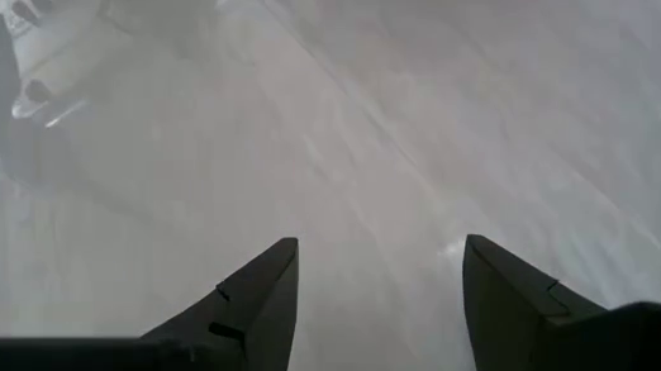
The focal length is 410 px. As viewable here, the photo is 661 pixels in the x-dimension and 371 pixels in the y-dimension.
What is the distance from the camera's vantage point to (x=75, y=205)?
7.67 inches

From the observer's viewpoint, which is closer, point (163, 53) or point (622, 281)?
point (622, 281)

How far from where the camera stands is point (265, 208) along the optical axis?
16.1cm

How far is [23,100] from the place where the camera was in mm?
254

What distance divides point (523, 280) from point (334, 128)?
0.103 meters

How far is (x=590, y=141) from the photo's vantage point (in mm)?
133

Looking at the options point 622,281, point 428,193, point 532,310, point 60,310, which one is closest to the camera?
point 532,310

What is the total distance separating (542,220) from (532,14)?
0.087m

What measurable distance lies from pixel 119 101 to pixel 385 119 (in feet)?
0.499

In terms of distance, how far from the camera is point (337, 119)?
0.551 ft

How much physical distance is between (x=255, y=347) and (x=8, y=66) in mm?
323

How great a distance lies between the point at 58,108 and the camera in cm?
23.7

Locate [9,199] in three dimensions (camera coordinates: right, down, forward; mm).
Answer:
(-172, 7, 213)

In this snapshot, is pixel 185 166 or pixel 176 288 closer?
pixel 176 288

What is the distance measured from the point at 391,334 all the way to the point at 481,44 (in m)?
0.116

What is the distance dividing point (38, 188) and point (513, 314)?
0.755 ft

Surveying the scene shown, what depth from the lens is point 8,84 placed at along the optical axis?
268mm

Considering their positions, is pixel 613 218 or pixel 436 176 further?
pixel 436 176

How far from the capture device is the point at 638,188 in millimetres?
122

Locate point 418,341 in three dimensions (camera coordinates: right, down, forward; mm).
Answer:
(26, 46, 121)

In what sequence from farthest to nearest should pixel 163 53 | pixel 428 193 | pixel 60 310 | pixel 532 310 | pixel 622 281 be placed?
1. pixel 163 53
2. pixel 60 310
3. pixel 428 193
4. pixel 622 281
5. pixel 532 310

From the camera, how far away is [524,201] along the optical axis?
13.1cm

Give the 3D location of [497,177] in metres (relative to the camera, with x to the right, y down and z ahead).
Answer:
(0.055, -0.002, 0.137)
